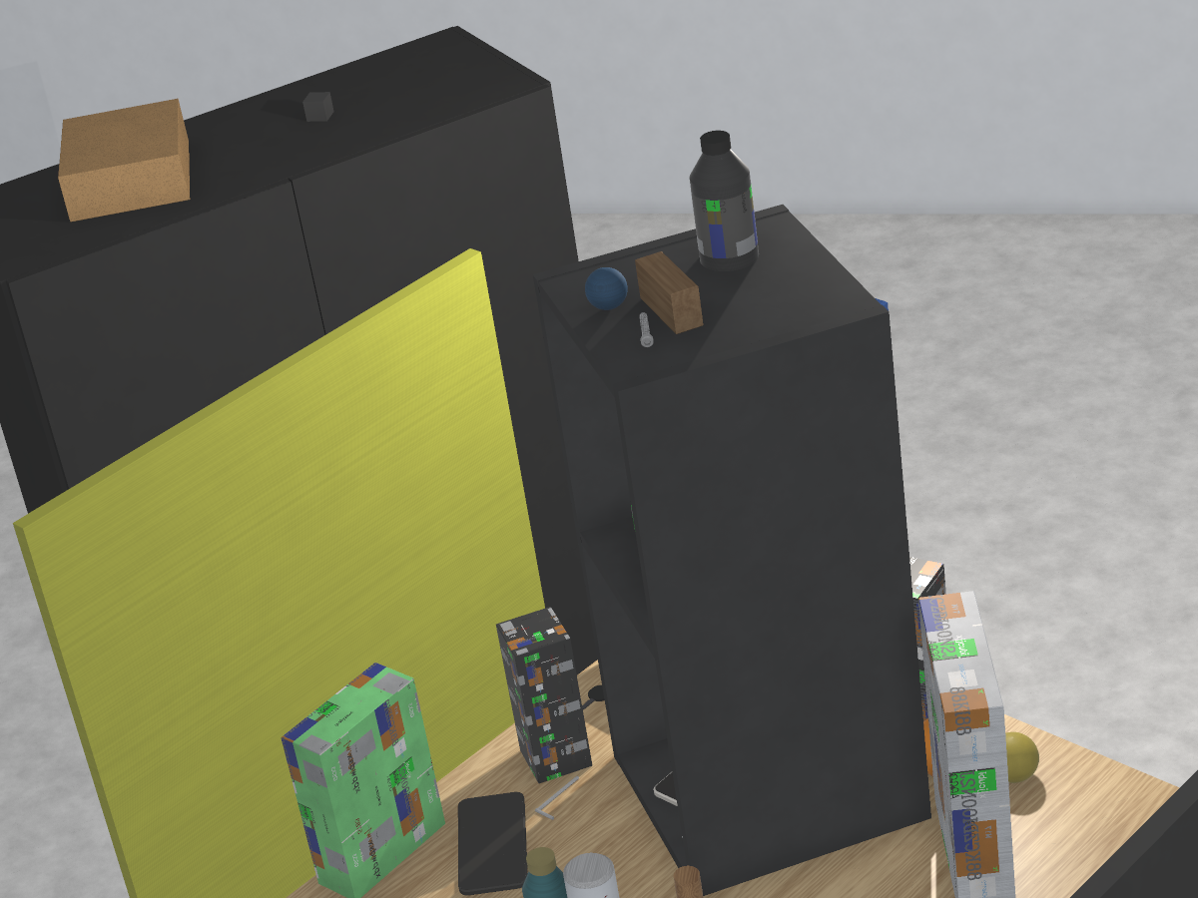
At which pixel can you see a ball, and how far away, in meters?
[606,288], 2.510 meters

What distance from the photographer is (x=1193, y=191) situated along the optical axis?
5.649 metres

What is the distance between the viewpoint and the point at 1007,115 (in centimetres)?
566.2

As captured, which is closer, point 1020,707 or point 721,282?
point 721,282

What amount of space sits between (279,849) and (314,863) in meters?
0.460

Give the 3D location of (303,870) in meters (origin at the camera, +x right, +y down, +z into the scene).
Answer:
(-0.388, 0.554, 3.322)

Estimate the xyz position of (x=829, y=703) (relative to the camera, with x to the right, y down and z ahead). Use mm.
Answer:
(243, 270, 2674)

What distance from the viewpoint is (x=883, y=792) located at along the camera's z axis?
2760 millimetres

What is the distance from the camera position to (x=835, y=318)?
2462 mm

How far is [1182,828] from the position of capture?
2.123m

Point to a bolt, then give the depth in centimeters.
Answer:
(645, 331), 247.1 centimeters

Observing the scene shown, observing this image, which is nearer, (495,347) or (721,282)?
(721,282)

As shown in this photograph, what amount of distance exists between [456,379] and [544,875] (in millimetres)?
846

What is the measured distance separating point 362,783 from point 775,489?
60.0cm

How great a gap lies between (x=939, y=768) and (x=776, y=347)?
533 mm

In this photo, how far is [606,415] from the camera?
8.911 ft

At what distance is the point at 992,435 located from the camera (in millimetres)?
5026

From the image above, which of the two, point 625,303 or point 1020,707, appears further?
point 1020,707

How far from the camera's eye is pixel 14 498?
5327mm
